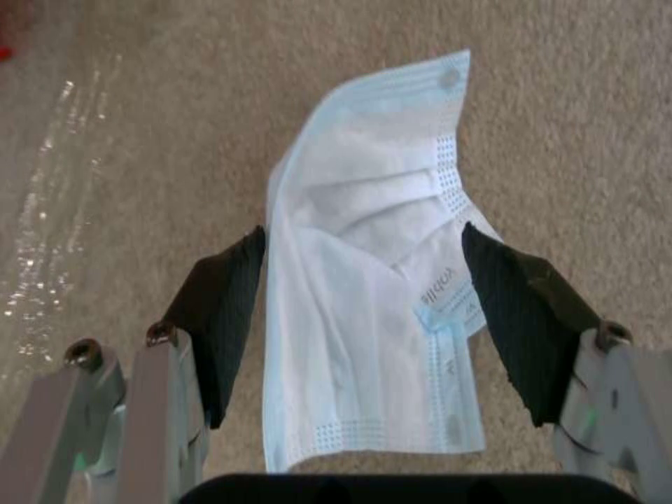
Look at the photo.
the depth at the light-blue face mask @ <370, 293>? Measure in cm. No need to be exact. Reply in plain English. Around 15 cm.
Please tell me whether pixel <250, 292> or pixel <102, 70> is farther from the camera. Reply in plain English. Pixel <102, 70> is the more distant one.
Which is closer: pixel <277, 122>, pixel <580, 421>? Reply in plain English. Pixel <580, 421> sits closer.
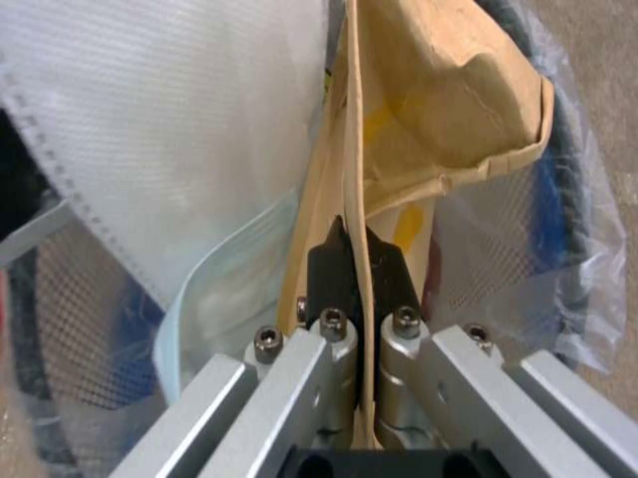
the depth at pixel <618, 149>? Measure in cm. No need to be exact. Reply in plain English. Around 51 cm.
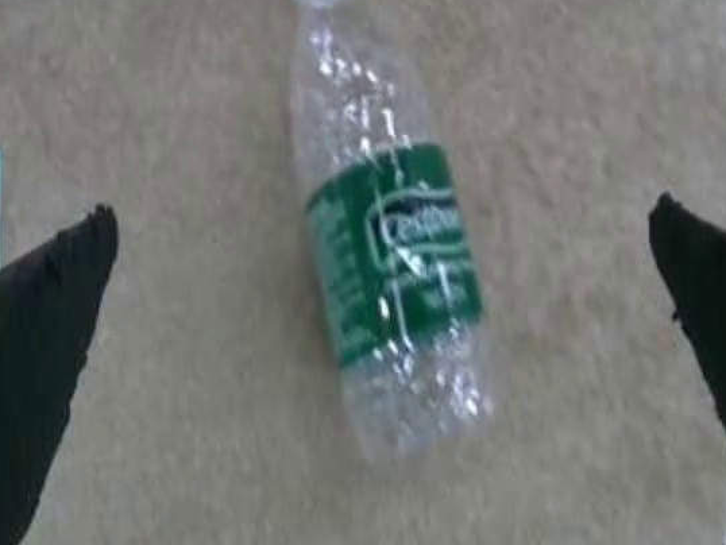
the depth at the bottle @ <389, 259>? Measure in cm. No need to be exact. Reply in plain English. Around 24 cm.
